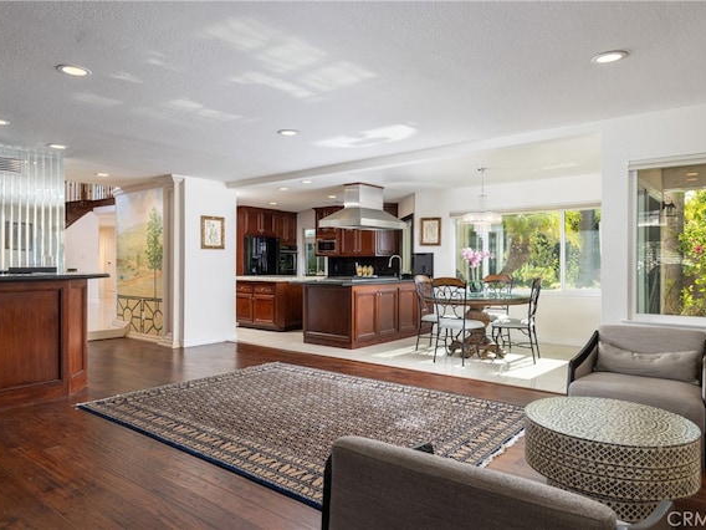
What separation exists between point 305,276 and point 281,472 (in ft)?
24.7

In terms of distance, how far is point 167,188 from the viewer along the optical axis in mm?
6964

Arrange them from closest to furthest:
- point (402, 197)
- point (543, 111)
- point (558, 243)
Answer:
point (543, 111) → point (558, 243) → point (402, 197)

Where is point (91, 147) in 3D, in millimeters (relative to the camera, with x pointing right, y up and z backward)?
(-2727, 1225, -5098)

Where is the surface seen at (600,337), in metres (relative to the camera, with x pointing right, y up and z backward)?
(1.77, -0.52, -3.42)

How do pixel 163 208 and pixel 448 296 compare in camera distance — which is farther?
pixel 163 208

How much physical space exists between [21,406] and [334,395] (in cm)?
248

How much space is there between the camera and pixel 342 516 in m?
1.05

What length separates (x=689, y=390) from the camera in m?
2.73

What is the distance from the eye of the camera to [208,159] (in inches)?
223

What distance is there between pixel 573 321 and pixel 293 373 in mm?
4163

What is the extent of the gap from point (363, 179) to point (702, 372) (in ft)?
15.5

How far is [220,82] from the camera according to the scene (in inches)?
128

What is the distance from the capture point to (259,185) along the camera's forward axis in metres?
7.05

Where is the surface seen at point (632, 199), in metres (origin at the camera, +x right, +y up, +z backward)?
(2.30, 0.54, -3.94)

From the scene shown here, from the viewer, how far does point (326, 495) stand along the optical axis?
1.09m

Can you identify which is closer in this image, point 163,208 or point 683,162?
point 683,162

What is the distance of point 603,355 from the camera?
130 inches

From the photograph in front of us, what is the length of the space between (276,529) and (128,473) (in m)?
1.03

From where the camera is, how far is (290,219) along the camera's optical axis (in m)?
10.9

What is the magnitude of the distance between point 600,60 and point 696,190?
1.71 meters

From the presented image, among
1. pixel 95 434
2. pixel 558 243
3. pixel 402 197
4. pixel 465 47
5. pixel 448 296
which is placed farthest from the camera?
pixel 402 197

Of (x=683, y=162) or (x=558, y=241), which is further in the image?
(x=558, y=241)
